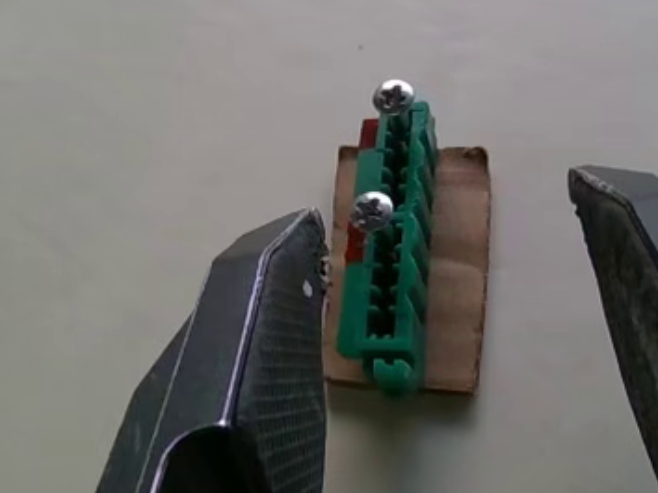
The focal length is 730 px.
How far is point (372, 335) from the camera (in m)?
0.115
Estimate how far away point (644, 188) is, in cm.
8.4
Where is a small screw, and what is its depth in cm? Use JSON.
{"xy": [396, 95], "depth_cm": 13.1}
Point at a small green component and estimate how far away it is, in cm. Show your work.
Position in the image: (383, 300)
Endpoints: (379, 387), (396, 114)
Size in the image = √((396 - 379)² + (387 - 114)²) = 274 px
Physical size ≈ 4.7 cm
Distance from the camera = focal length · physical size / size in the image = 730 · 4.7 / 274 = 12.5 cm
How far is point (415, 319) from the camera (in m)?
0.117
